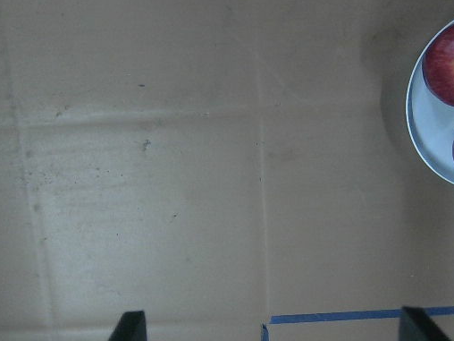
The separation between the fingertips and the plate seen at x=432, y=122 measures 34 centimetres.
